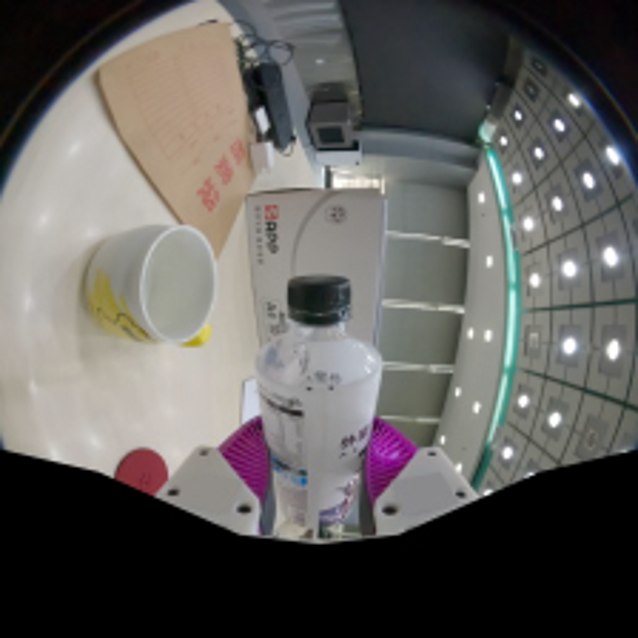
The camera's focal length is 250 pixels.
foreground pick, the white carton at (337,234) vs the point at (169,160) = the point at (169,160)
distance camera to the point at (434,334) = 4.95m
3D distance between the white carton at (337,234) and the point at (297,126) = 3.27m
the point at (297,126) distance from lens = 2.55m
